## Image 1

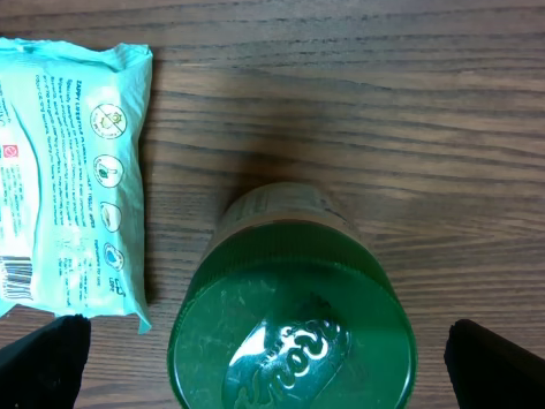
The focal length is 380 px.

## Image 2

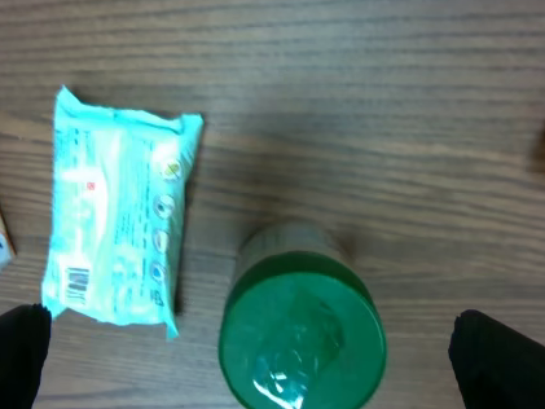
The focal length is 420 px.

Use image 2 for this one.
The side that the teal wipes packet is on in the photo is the left.
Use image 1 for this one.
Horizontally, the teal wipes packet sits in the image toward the left.
